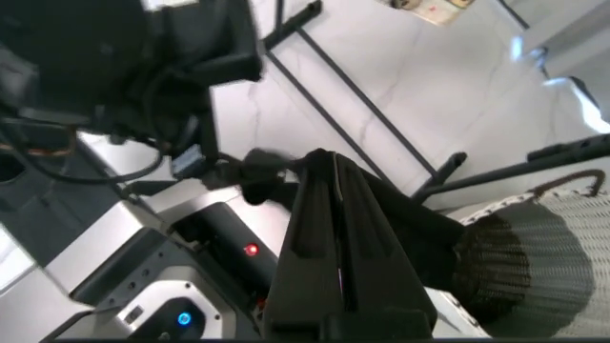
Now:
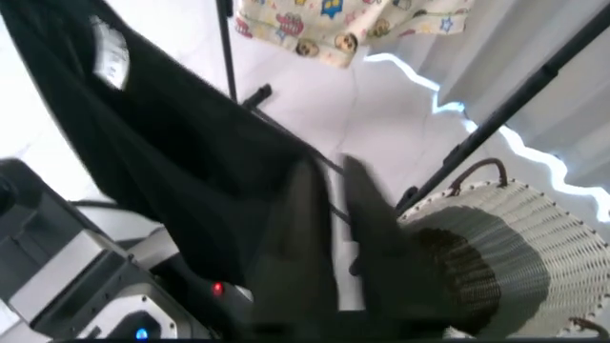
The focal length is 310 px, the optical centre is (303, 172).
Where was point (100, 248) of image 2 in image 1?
[140, 224]
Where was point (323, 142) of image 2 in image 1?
[372, 84]
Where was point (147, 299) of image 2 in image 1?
[190, 286]
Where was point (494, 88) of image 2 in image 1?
[594, 46]
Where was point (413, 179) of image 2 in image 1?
[462, 143]
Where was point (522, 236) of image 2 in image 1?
[580, 242]
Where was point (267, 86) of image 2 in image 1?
[318, 2]
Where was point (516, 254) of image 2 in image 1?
[562, 254]
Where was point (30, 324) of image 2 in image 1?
[68, 294]
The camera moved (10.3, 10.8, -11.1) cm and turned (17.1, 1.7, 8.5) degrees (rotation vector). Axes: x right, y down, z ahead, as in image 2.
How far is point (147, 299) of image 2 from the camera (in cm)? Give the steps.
Match in image 1: (190, 286)
Lens distortion: small
Without the rotation = (190, 286) rotated by (-17.1, -1.7, -8.5) degrees = (186, 431)
Disparity in y = 431 - 299 = 132 px
Pixels from centre = 431 - 172 = 259 px
Depth = (focal length · move down - pixels from centre · move ahead) / disparity = (310 · 10.8 - 259 · (-11.1)) / 132 = (3348 - (-2874.9)) / 132 = 6222.9 / 132 = 47.1 cm
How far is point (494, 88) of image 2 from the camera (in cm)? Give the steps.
Match in image 1: (594, 46)
Lens distortion: too large to triangulate
Depth by eye ≈ 120.8 cm
